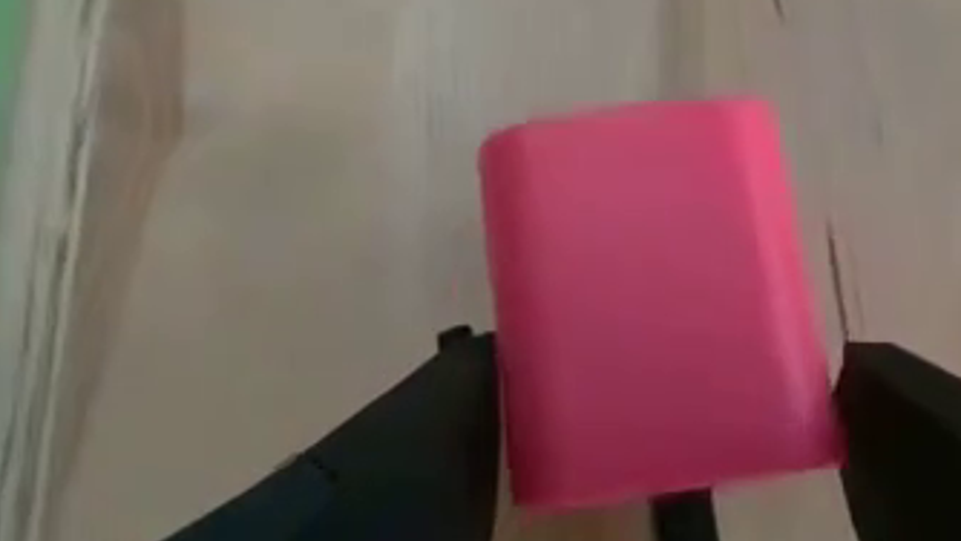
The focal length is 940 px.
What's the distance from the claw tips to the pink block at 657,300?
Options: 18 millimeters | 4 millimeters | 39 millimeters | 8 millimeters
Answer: 18 millimeters
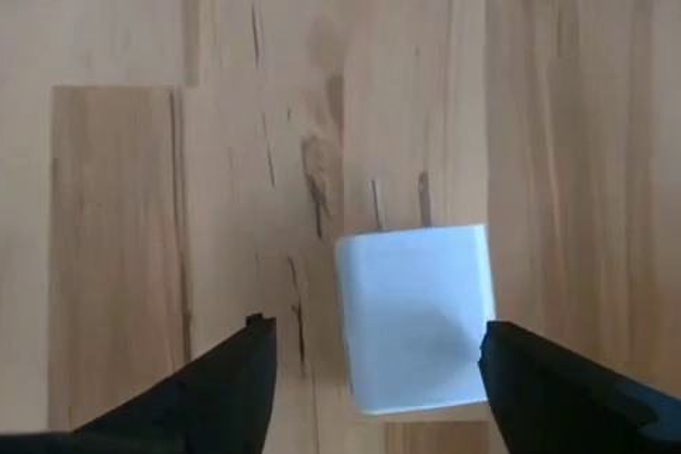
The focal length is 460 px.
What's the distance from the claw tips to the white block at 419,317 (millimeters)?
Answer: 9 millimeters
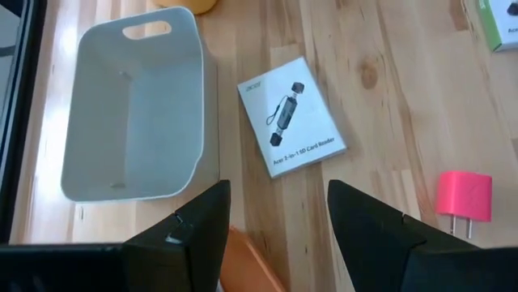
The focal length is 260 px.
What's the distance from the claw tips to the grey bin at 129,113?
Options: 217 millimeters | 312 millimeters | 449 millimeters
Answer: 312 millimeters
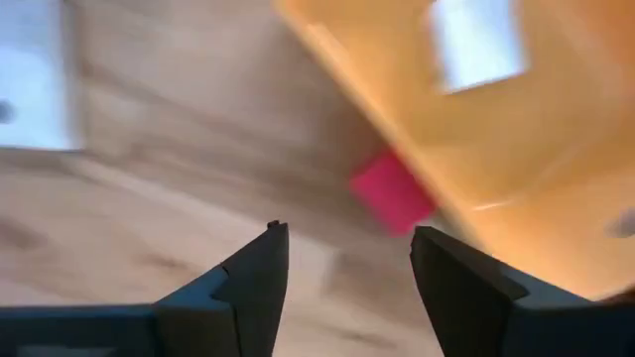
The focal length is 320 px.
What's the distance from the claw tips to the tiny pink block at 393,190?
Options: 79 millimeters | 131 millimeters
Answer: 79 millimeters
